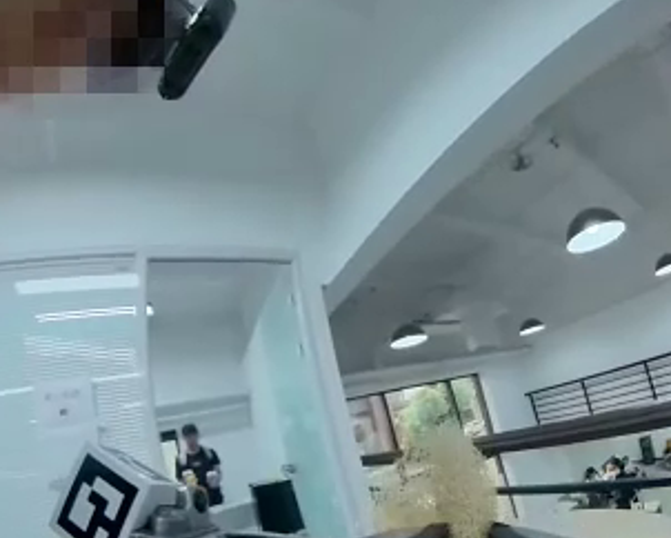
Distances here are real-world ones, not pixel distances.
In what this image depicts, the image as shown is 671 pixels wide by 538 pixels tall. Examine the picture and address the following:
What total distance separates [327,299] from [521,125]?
1.761m

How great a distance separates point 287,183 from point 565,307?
236.30 inches

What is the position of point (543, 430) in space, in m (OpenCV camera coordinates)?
(0.672, 0.532, 0.872)

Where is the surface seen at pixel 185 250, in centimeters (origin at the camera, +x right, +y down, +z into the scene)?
(-87.2, -12.8, 206.9)

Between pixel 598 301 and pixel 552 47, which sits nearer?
pixel 552 47

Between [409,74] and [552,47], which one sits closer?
[552,47]

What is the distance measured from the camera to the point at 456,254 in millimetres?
4946

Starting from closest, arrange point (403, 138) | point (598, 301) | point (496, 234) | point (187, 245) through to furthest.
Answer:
1. point (403, 138)
2. point (187, 245)
3. point (496, 234)
4. point (598, 301)

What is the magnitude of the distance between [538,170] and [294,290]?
3124 mm

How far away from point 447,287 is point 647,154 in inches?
148.56

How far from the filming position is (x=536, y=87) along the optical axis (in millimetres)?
1041

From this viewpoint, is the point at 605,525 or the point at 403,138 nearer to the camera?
the point at 605,525

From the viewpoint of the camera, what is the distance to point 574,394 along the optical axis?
5508 millimetres

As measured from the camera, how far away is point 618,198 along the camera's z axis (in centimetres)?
381.5

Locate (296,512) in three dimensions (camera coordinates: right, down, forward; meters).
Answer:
(-0.442, 1.834, 2.284)

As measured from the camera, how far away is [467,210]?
161.60 inches

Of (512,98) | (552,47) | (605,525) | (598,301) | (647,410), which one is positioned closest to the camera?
(605,525)

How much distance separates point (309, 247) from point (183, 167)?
1024 mm

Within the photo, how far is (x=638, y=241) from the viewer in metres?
4.473

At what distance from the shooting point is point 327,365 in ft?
6.800

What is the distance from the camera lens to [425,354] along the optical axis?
5160 mm

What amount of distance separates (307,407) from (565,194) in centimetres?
414.2

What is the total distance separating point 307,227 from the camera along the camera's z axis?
8.293ft
